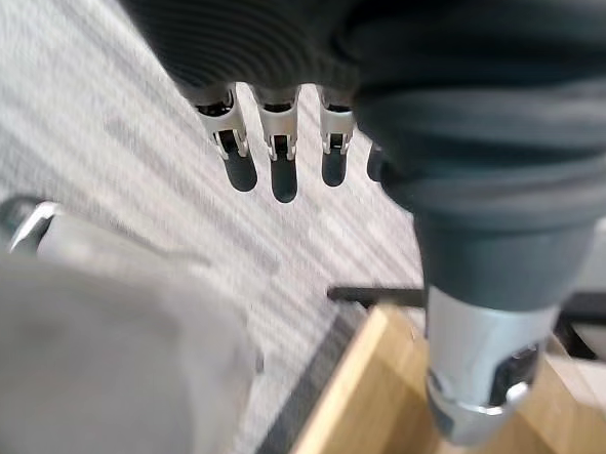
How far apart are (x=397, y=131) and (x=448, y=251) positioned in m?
0.022

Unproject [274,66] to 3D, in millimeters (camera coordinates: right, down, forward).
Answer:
(-7, -37, 72)

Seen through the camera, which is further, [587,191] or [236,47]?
[236,47]

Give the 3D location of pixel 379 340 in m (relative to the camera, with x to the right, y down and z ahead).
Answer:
(0.102, 0.150, 0.400)

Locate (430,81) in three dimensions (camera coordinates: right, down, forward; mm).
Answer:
(18, -20, 43)

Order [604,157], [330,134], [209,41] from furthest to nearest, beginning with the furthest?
[330,134]
[209,41]
[604,157]

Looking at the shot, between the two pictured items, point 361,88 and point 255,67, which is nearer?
point 361,88

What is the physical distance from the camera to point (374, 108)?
0.159ft

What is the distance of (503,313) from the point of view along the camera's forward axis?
5.2 centimetres

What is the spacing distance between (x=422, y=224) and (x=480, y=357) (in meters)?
0.029

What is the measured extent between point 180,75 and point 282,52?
0.032 meters

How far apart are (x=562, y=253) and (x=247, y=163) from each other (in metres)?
0.135

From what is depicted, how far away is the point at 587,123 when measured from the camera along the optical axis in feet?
0.129

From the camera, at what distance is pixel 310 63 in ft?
0.224

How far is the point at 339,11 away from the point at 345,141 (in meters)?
0.111

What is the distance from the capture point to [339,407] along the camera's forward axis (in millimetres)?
361

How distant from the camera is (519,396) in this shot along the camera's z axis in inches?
2.36

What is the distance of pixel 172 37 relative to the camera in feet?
0.217

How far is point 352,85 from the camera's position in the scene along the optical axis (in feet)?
0.213

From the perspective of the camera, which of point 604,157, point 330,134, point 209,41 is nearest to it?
point 604,157

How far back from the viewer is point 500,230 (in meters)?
0.046

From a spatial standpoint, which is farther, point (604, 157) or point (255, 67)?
point (255, 67)

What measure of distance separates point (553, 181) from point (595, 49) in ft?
0.053
